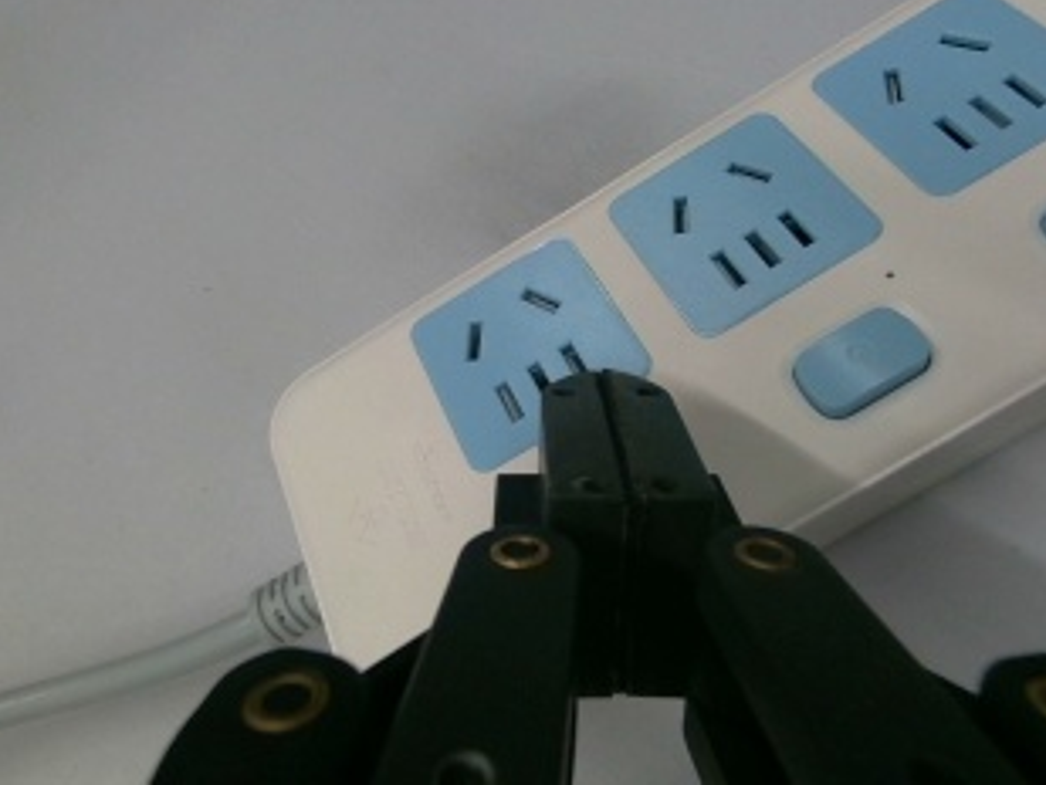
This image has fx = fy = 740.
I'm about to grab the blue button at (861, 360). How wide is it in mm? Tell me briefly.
Edge to edge, the blue button at (861, 360) spans 11 millimetres.
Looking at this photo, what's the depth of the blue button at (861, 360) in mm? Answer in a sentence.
In camera coordinates, the blue button at (861, 360) has a depth of 103 millimetres.
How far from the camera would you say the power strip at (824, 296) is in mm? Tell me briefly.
The power strip at (824, 296) sits 110 millimetres from the camera.
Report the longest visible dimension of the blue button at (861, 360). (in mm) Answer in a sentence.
The estimate for the length of the blue button at (861, 360) is 18 millimetres.
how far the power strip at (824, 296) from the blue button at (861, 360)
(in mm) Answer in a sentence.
Measured in 3D, the distance from the power strip at (824, 296) to the blue button at (861, 360) is 12 millimetres.
